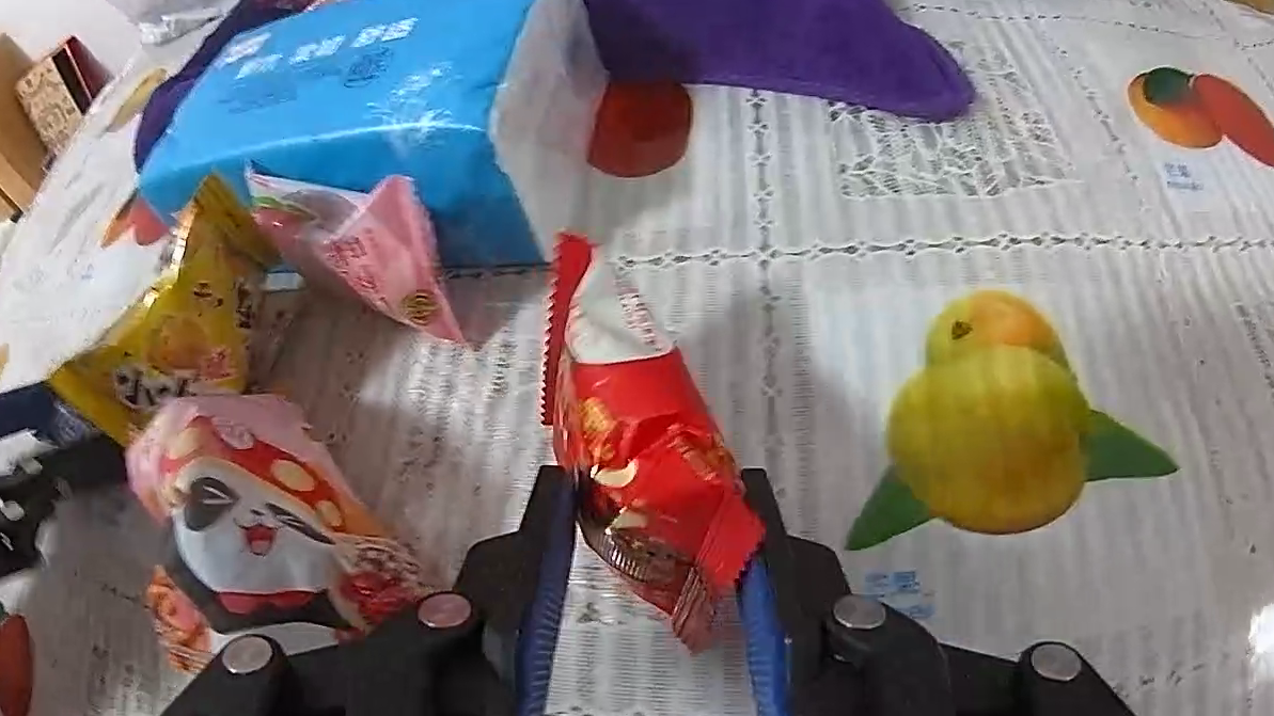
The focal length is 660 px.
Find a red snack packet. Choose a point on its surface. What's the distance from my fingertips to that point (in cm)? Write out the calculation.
Where the fingertips would meet: at (657, 501), depth ≈ 12.9 cm
Red snack packet: at (665, 511), depth ≈ 10.1 cm
Forward = object depth − fingertip depth = 10.1 − 12.9 = -2.8 cm
Right of the fingertips ≈ 0.1 cm
Down from the fingertips ≈ -0.6 cm
Total distance = √(forward² + right² + down²) = √((-2.8)² + 0.1² + (-0.6)²) = 2.9 cm
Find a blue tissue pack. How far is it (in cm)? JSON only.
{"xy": [464, 83], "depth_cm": 15.3}
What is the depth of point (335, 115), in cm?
15.9
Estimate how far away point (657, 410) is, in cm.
10.7
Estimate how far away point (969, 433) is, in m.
0.140
